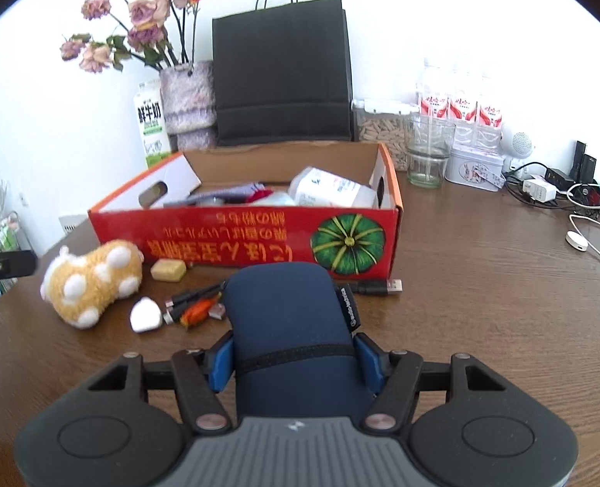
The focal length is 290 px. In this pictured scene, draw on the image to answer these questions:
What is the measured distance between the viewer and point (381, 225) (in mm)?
211

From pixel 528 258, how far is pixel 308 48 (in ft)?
1.488

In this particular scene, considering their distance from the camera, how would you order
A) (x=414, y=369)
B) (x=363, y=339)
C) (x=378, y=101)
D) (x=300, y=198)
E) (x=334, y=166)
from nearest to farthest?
(x=414, y=369) < (x=363, y=339) < (x=300, y=198) < (x=334, y=166) < (x=378, y=101)

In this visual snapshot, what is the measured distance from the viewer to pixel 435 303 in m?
0.214

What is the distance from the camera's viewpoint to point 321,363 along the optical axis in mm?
105

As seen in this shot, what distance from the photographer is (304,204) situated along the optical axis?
0.279 m

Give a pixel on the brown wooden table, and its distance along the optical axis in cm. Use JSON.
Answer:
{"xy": [490, 319], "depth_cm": 19.3}

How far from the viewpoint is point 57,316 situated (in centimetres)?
22.2

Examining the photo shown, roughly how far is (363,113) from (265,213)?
336 mm

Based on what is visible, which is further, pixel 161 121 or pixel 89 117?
pixel 89 117

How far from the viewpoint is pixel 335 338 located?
0.114 m

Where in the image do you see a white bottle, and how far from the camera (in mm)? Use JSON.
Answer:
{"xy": [328, 191], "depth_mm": 280}

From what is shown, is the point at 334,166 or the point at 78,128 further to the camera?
the point at 78,128

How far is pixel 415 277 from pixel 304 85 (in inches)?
14.91

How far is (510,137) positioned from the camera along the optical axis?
1.418 ft

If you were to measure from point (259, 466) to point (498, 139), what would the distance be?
636 mm

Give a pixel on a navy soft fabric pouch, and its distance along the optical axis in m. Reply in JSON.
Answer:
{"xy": [289, 319], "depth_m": 0.117}

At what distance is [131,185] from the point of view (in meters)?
0.336

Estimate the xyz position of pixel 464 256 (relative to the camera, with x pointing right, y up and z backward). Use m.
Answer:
(0.173, -0.010, -0.267)

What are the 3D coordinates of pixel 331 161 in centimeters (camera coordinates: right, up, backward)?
(4.7, 12.3, -41.7)
